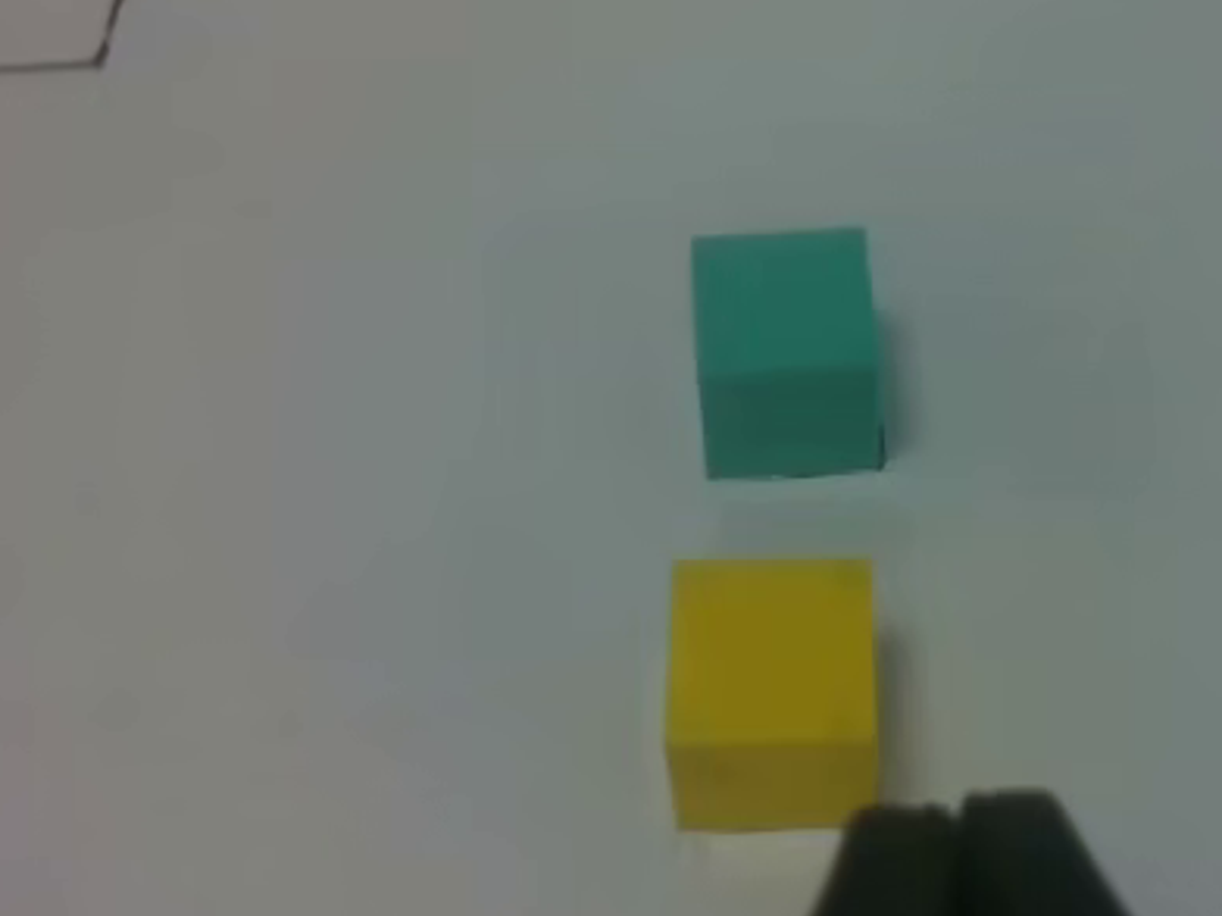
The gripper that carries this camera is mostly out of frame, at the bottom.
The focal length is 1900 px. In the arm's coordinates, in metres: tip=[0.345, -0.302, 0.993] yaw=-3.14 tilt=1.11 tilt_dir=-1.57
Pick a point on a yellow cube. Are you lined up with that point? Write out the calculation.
Yellow cube: at (770, 708)
Going straight down, the gripper lands: below the image
Error right in the image ≈ -0.014 m
Error up in the image ≈ 0.138 m
Image right, in the arm's axes = (cos(yaw), sin(yaw)) = (cos(-3.14), sin(-3.14)) = (-1.000, -0.002)
Image up, in the arm's axes = (-sin(yaw), cos(yaw)) = (0.002, -1.000)
Move = error right · image right + error up · image up = -0.014 · (-1.000, -0.002) + 0.138 · (0.002, -1.000) = (0.014, -0.138) m
Target = tip + move = (0.345, -0.302) + (0.014, -0.138) = (0.359, -0.440) m
Length of the move = √(0.014² + (-0.138)²) = 0.139 m
Lined up (within 0.02 m)? 0.139 ≥ 0.02, so no
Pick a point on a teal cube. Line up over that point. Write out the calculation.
Teal cube: at (792, 401)
Going straight down, the gripper lands: below the image
Error right in the image ≈ -0.011 m
Error up in the image ≈ 0.221 m
Image right, in the arm's axes = (cos(yaw), sin(yaw)) = (cos(-3.14), sin(-3.14)) = (-1.000, -0.002)
Image up, in the arm's axes = (-sin(yaw), cos(yaw)) = (0.002, -1.000)
Move = error right · image right + error up · image up = -0.011 · (-1.000, -0.002) + 0.221 · (0.002, -1.000) = (0.011, -0.221) m
Target = tip + move = (0.345, -0.302) + (0.011, -0.221) = (0.356, -0.523) m
Length of the move = √(0.011² + (-0.221)²) = 0.221 m
Lined up before the move (within 0.02 m)? 0.221 ≥ 0.02, so no
